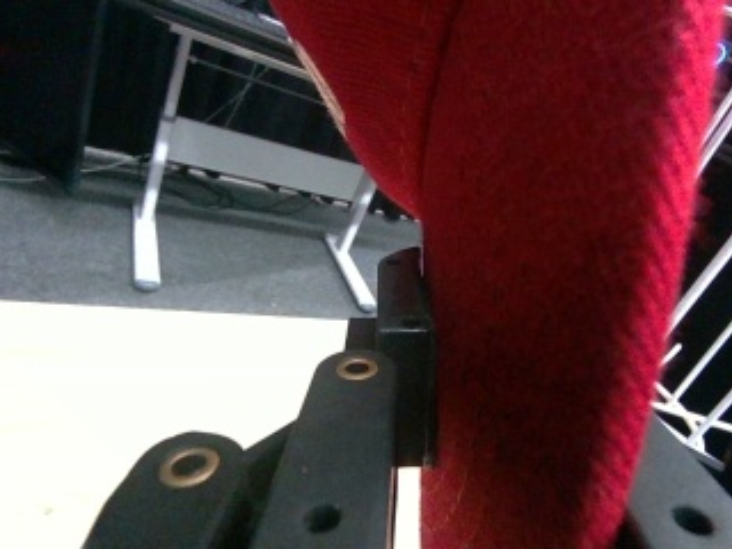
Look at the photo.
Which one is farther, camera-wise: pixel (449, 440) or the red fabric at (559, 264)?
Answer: pixel (449, 440)
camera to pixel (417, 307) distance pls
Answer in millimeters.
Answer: 90 mm
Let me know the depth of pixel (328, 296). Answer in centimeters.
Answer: 170.6 cm
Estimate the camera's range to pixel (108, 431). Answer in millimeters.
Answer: 368 mm
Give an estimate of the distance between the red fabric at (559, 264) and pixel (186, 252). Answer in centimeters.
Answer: 166.6 cm
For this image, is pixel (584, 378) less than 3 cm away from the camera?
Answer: no
